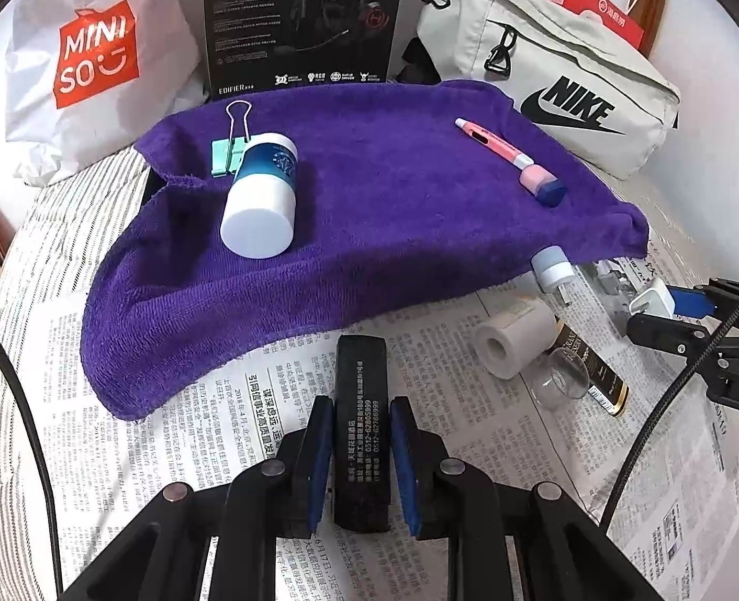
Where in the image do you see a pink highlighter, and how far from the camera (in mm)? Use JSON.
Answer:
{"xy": [494, 144], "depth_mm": 256}

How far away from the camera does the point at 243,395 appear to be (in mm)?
123

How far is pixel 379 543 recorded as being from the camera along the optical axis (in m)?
0.093

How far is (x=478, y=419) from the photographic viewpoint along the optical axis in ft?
0.419

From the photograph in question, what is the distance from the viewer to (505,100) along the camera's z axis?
273 mm

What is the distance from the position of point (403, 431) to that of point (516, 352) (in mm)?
61

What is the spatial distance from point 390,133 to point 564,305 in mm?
194

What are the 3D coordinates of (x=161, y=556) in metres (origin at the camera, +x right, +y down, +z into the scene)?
(-0.042, 0.051, 0.038)

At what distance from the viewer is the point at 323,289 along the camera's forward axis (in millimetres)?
124

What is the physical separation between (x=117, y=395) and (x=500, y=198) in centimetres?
26.0

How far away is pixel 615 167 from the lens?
31.2cm

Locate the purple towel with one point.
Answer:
(392, 233)

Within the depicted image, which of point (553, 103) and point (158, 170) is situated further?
point (553, 103)

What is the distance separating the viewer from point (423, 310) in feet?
0.516

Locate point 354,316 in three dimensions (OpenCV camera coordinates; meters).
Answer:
(-0.007, 0.007, 0.143)

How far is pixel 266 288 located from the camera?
0.368 ft

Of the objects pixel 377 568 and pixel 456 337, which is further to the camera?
pixel 456 337

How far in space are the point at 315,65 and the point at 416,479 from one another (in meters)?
0.392

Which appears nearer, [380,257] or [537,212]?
[380,257]

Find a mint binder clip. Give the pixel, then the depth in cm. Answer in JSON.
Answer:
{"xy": [226, 157], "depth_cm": 19.2}

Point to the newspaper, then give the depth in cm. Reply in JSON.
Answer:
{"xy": [208, 457], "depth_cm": 10.5}
